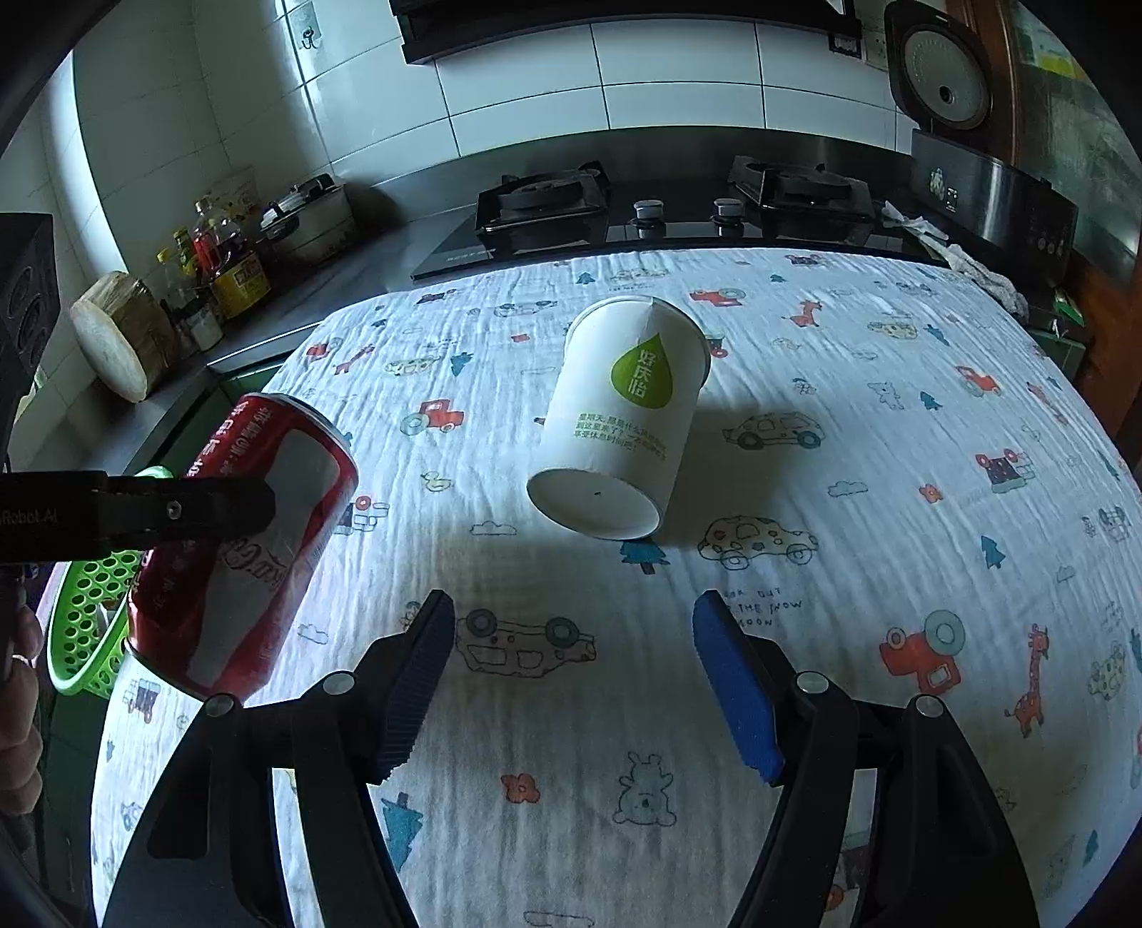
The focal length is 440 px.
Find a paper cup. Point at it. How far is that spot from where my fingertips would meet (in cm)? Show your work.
Where the fingertips would meet: at (573, 607), depth ≈ 12.9 cm
Paper cup: at (622, 421), depth ≈ 14.7 cm
Forward = object depth - fingertip depth = 14.7 - 12.9 = 1.8 cm
Right of the fingertips ≈ 1.7 cm
Down from the fingertips ≈ -5.8 cm
Distance = √(forward² + right² + down²) = √(1.8² + 1.7² + (-5.8)²) = 6.3 cm
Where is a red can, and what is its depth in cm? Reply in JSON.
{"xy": [243, 544], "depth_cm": 10.8}
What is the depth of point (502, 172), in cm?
74.9
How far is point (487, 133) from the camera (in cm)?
68.9
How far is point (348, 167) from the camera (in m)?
0.73
